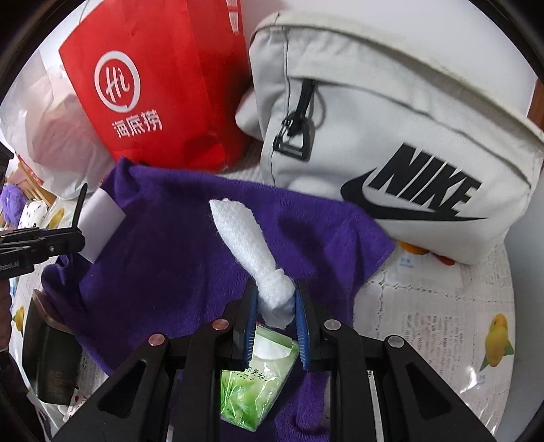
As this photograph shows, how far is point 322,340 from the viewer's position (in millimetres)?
72

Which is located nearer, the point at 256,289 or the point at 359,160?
the point at 256,289

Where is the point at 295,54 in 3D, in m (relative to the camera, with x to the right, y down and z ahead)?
(0.014, -0.132, 0.114)

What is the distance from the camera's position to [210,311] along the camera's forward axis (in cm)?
15.9

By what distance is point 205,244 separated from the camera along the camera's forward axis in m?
0.194

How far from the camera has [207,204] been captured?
21.3 cm

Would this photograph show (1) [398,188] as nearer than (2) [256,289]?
No

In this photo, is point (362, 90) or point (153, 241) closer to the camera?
point (362, 90)

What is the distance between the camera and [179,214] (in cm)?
21.6

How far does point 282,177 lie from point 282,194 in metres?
0.017

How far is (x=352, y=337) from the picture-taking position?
0.220 feet

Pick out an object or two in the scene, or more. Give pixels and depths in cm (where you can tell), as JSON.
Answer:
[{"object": "purple towel", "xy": [170, 265], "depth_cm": 18.4}, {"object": "green tissue pack", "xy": [258, 384], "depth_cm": 10.8}, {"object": "grey Nike bag", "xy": [391, 129], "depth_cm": 11.4}, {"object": "dark box", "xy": [51, 360]}, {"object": "rolled white cloth", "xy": [244, 238], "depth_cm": 11.5}]

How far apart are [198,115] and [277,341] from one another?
0.694ft

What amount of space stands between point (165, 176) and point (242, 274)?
0.145 meters

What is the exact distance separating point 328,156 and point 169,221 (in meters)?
0.178

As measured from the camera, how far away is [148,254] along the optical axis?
19.2 centimetres

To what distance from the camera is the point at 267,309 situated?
0.106 meters

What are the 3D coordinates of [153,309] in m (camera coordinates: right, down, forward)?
(-0.114, 0.073, 0.160)
